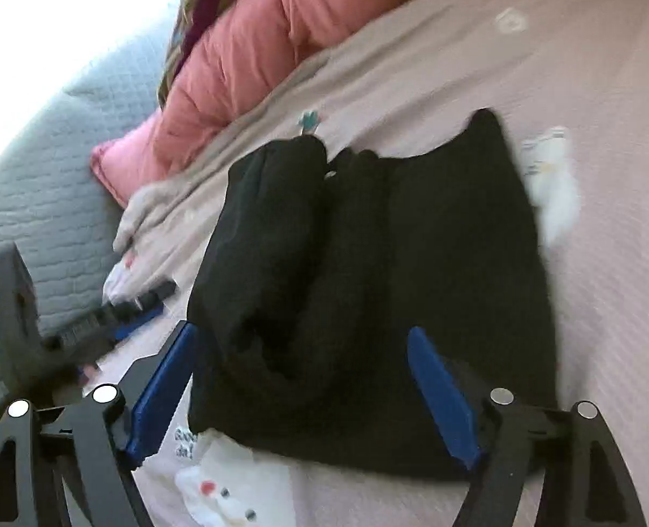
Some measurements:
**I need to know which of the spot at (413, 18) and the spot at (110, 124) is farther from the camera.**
spot at (110, 124)

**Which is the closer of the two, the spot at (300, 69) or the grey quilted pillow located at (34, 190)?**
spot at (300, 69)

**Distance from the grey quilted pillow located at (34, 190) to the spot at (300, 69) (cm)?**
86.8

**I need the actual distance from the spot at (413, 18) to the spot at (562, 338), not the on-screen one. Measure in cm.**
39.5

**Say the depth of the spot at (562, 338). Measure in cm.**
13.2

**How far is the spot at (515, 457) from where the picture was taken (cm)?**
5.5

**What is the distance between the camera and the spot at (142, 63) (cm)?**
100.7

